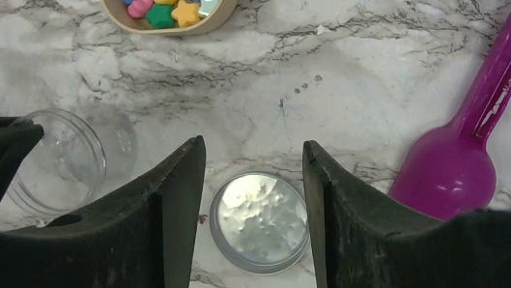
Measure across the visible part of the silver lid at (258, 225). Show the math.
Actual size ~ 8.7 cm
Endpoints: (252, 172), (265, 275)
Size in pixels = sqrt((265 - 252)**2 + (275 - 172)**2) = 104 px
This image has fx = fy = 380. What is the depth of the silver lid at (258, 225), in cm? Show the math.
Distance from the camera = focal length * actual size / size in pixels = 380 * 8.7 / 104 = 31.8 cm
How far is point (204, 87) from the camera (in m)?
0.317
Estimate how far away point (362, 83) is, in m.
0.291
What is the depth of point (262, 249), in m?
0.318
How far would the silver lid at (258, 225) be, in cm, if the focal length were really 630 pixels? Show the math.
Distance from the camera = focal length * actual size / size in pixels = 630 * 8.7 / 104 = 52.7 cm
